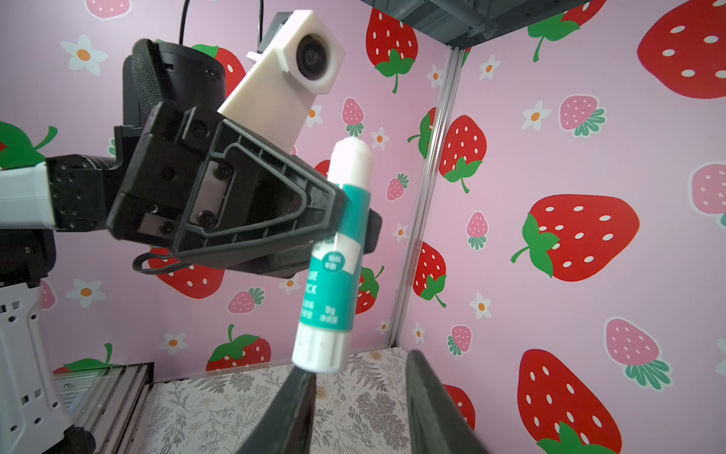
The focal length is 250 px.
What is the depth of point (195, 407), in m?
0.569
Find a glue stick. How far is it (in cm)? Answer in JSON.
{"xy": [334, 275], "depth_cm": 9.5}
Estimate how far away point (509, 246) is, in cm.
62.3
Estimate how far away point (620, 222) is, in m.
0.450
